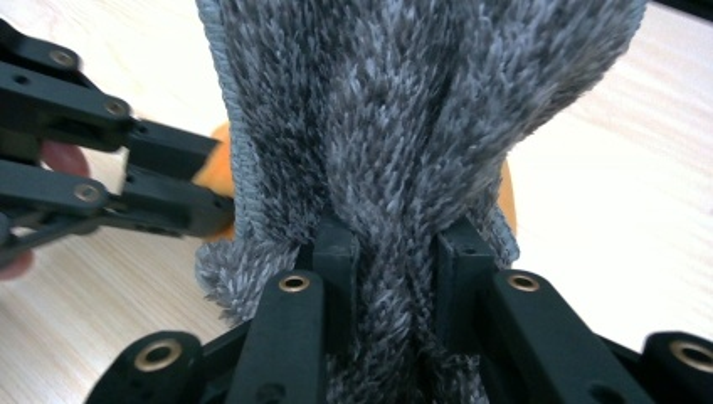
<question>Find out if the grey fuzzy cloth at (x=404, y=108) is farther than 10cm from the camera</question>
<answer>no</answer>
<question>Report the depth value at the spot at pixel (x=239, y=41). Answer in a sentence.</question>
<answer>The spot at pixel (x=239, y=41) sits 7.0cm from the camera.</answer>
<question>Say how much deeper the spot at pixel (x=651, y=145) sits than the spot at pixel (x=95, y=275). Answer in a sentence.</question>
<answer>The extra depth of the spot at pixel (x=651, y=145) over the spot at pixel (x=95, y=275) is 6.4cm.</answer>
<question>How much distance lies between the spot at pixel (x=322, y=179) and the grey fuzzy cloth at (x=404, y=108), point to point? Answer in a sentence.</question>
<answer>As the crow flies, the spot at pixel (x=322, y=179) to the grey fuzzy cloth at (x=404, y=108) is 2.8cm.</answer>
